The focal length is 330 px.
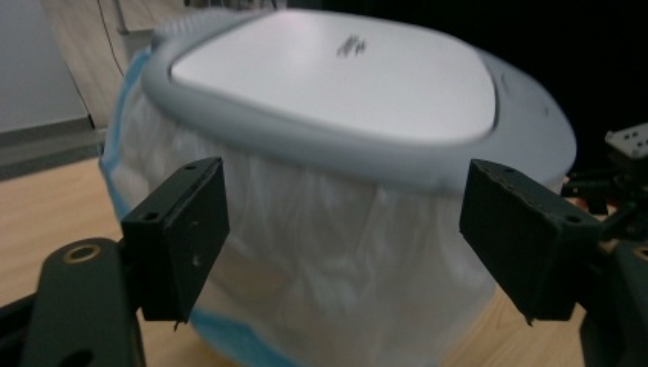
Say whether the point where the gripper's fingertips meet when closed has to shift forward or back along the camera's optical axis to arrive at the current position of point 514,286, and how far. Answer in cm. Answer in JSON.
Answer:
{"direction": "back", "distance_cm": 2.4}

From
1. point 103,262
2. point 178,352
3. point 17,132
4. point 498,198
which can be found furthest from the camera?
point 17,132

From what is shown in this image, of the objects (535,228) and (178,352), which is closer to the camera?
(535,228)

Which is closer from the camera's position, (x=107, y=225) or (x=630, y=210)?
(x=630, y=210)

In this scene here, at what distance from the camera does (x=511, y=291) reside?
3.34 inches

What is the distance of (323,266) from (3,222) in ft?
1.416

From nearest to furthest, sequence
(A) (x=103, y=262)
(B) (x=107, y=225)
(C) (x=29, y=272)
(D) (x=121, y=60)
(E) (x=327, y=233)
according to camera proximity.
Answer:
(A) (x=103, y=262), (E) (x=327, y=233), (C) (x=29, y=272), (B) (x=107, y=225), (D) (x=121, y=60)

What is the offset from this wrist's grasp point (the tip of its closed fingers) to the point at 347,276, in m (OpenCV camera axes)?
(0.006, 0.047, 0.045)

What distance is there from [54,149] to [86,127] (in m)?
0.172

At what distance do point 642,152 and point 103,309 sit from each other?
18.50 inches

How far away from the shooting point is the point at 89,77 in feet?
6.542

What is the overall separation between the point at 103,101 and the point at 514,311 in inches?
82.39

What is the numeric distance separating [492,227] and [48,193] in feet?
1.693

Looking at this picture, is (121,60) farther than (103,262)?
Yes

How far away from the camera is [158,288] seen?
0.242 feet

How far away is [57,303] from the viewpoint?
0.056 metres

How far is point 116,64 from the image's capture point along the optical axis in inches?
85.01

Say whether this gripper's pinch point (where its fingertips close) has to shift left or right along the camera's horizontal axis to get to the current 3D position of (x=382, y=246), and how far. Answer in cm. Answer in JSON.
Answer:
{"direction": "right", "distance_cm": 2.1}

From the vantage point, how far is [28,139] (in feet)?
4.695

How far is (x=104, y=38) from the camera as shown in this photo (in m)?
2.474

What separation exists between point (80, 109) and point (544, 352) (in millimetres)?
1878

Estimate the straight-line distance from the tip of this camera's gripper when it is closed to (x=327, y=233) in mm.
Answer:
47

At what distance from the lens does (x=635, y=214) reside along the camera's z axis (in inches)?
13.24

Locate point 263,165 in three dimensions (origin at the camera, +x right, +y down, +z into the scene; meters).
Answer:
(-0.025, -0.007, 0.139)

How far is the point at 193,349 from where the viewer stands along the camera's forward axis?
29.2 cm

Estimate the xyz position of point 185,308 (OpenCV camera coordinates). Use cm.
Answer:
(-3.3, 2.9, 7.8)

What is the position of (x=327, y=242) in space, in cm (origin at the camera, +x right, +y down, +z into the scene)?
(0.2, 2.6, 14.8)
